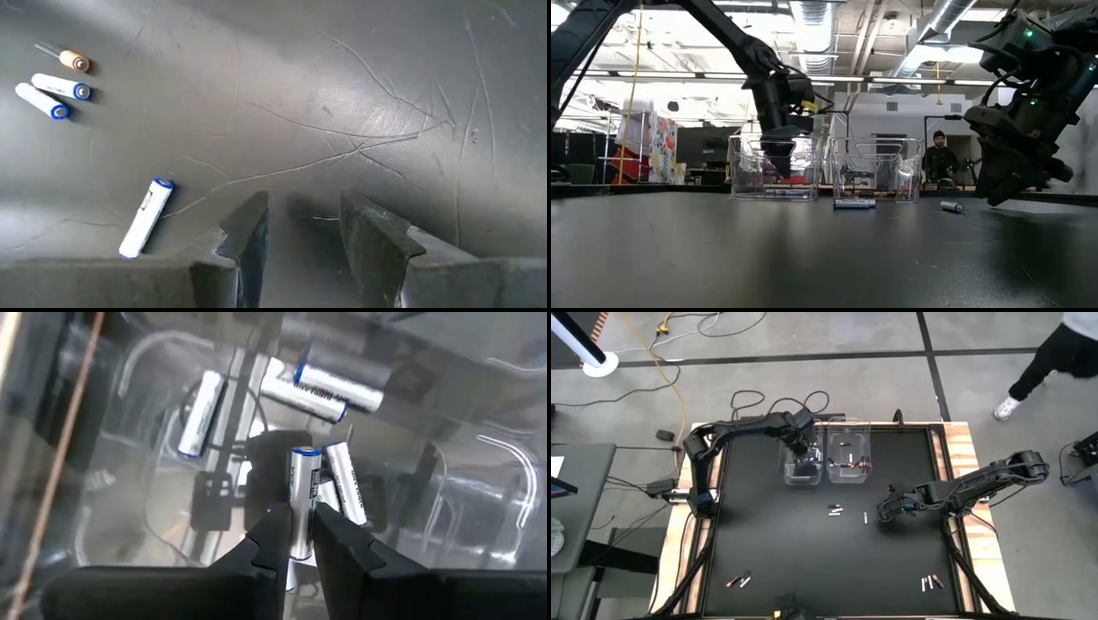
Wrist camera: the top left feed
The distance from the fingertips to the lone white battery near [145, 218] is 8.2 centimeters.
